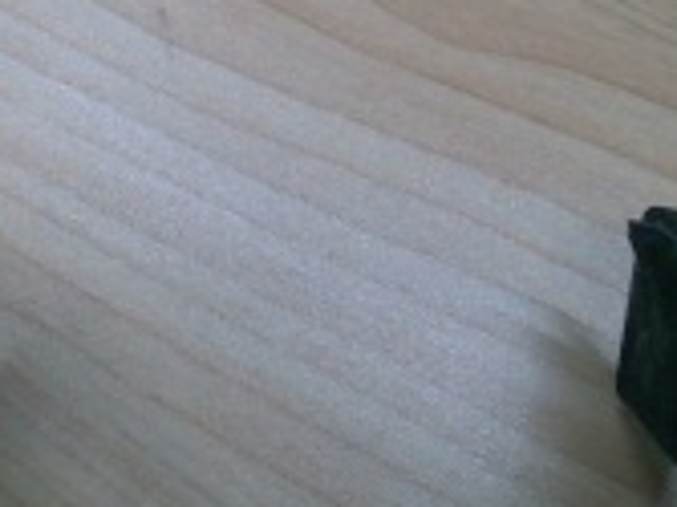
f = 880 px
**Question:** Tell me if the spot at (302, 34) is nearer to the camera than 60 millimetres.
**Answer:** Nope

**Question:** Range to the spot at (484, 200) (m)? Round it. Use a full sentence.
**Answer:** In this image, the depth of the spot at (484, 200) is roughly 0.13 metres.

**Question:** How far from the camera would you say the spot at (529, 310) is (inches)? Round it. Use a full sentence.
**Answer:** From the viewpoint of this photo, the spot at (529, 310) is 5 inches away.

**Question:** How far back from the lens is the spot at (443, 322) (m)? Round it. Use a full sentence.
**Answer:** The range from the camera to the spot at (443, 322) is 0.12 metres.

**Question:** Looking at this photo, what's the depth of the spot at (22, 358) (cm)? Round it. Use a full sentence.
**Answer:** The z-distance from the camera to the spot at (22, 358) is 11 centimetres.

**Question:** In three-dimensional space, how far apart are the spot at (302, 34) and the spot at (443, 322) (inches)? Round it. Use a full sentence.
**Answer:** A straight line from the spot at (302, 34) to the spot at (443, 322) would be 2 inches long.

